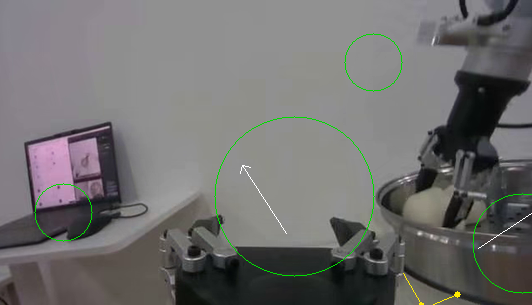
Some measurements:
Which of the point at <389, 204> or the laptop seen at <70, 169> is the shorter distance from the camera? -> The point at <389, 204>
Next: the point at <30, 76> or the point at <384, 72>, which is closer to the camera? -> The point at <384, 72>
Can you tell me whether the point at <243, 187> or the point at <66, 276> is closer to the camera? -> The point at <243, 187>
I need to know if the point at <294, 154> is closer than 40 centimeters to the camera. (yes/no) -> No
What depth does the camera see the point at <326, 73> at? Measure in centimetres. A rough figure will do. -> 72 centimeters
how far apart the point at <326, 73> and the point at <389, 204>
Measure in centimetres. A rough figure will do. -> 40 centimeters
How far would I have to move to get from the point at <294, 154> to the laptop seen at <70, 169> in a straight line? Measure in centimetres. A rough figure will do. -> 72 centimeters
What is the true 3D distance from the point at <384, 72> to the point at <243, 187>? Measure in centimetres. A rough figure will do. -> 48 centimeters
